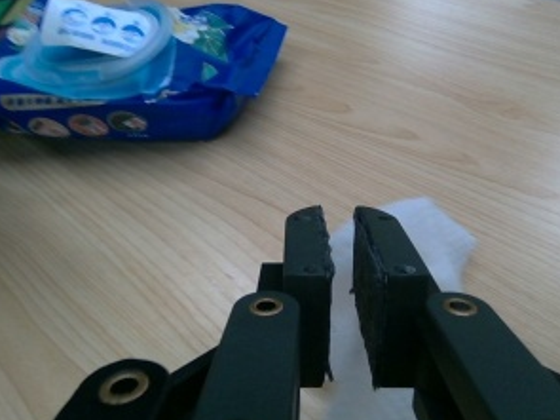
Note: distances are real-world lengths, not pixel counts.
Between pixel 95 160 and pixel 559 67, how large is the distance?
328 mm

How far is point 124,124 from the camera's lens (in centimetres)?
24.4

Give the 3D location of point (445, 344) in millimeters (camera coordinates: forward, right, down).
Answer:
(61, 25, 20)

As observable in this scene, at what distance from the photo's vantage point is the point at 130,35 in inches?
10.49

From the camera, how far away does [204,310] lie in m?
0.186

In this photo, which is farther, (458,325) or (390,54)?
(390,54)

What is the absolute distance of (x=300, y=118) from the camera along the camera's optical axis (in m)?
0.273

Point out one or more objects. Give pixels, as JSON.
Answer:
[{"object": "white wipe", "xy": [420, 238]}]

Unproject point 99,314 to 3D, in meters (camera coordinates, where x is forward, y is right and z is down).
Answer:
(0.190, -0.081, 0.047)

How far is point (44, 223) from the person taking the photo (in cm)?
23.1

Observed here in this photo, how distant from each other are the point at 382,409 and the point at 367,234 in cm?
9.0

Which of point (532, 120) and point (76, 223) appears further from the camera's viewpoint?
point (532, 120)

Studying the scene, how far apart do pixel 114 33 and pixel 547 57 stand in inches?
12.12

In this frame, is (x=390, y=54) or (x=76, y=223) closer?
(x=76, y=223)

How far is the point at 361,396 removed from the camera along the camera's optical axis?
153 millimetres

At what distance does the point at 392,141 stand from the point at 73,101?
0.185 meters

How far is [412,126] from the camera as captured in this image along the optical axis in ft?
0.851

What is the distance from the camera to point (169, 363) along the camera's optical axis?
0.560 feet
